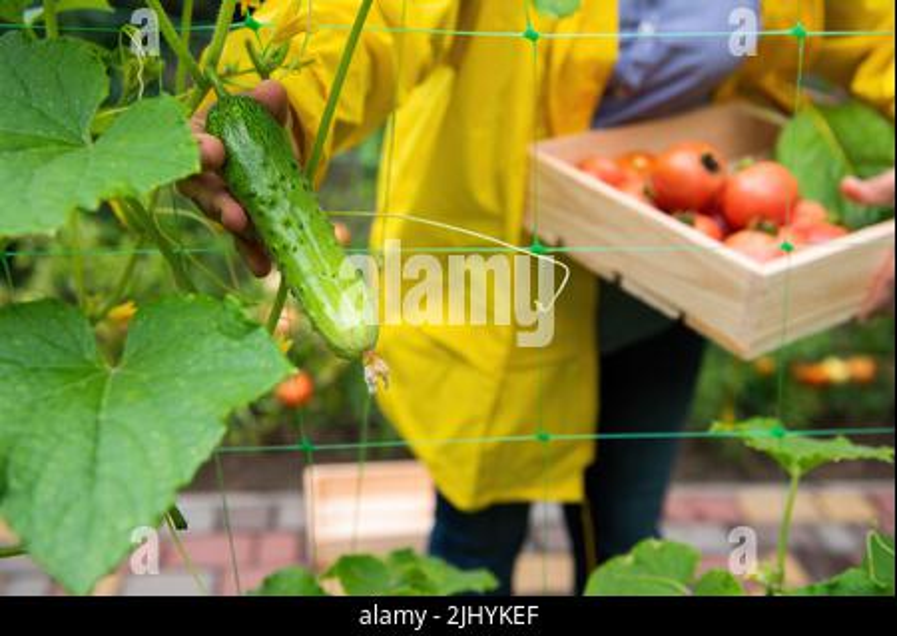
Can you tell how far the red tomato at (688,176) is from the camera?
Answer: 1749 mm
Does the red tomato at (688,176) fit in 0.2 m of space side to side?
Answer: yes
